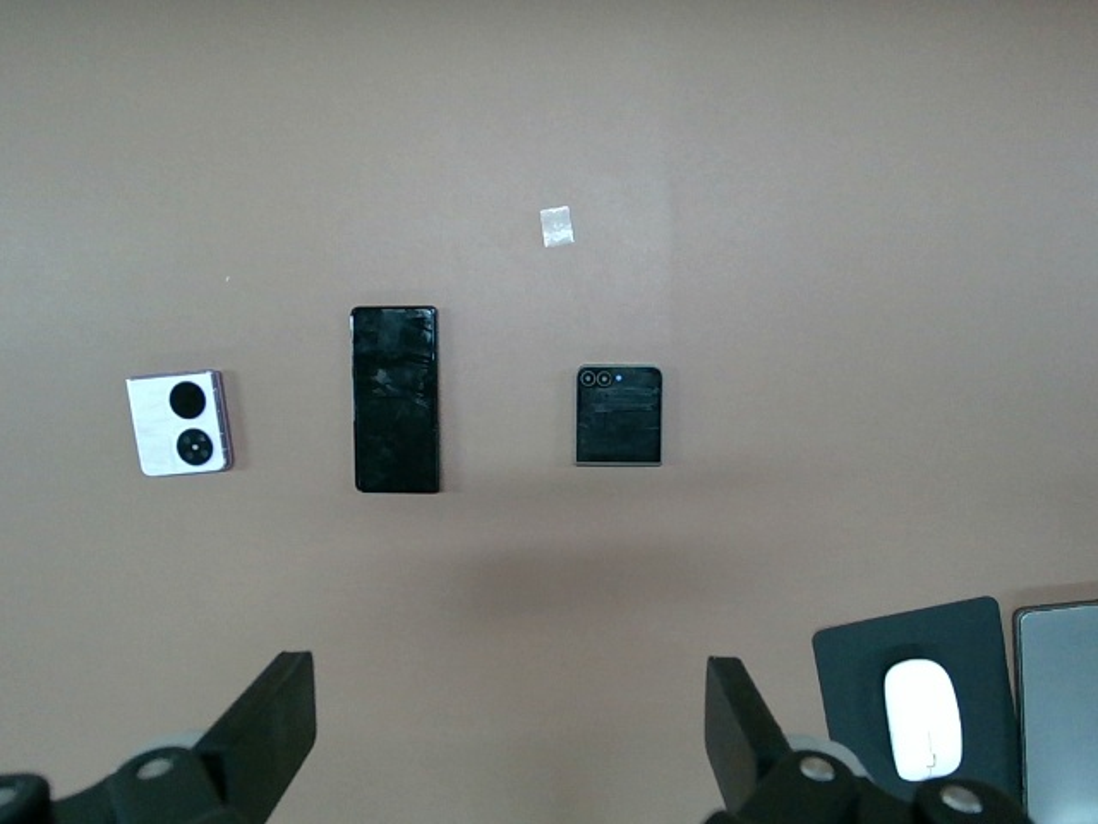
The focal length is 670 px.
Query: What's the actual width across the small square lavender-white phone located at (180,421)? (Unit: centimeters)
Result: about 8.0cm
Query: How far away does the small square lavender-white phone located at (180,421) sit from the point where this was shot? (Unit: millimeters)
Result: about 557mm
